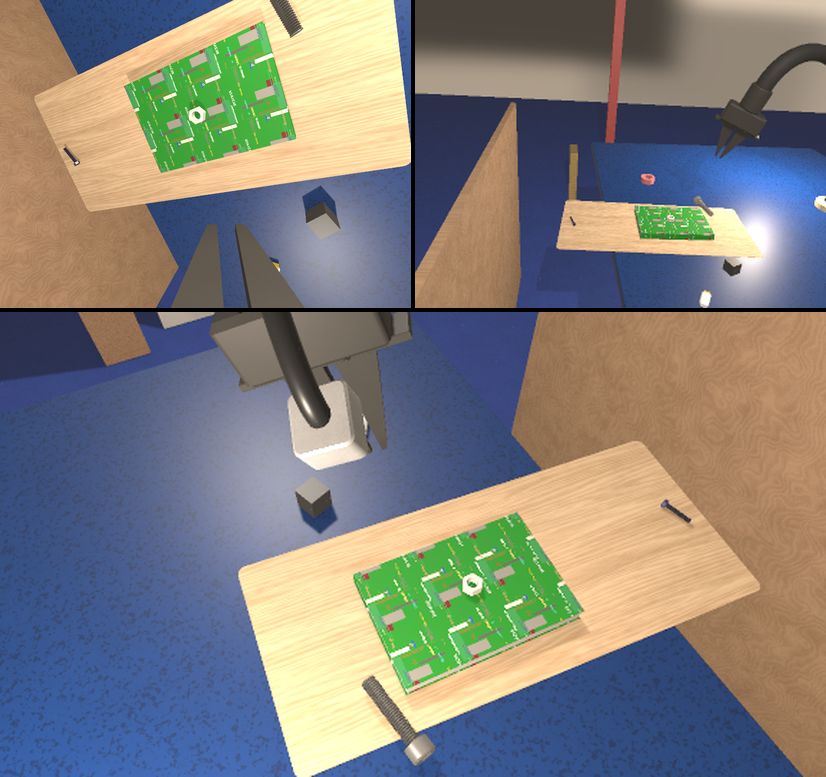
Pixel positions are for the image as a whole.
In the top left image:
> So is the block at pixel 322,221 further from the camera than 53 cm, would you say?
no
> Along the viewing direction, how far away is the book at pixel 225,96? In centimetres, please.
30 cm
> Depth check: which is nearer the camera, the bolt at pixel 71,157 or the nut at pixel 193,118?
the nut
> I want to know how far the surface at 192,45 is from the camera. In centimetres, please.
31 cm
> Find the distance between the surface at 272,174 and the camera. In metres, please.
0.34 m
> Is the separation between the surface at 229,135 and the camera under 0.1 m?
no
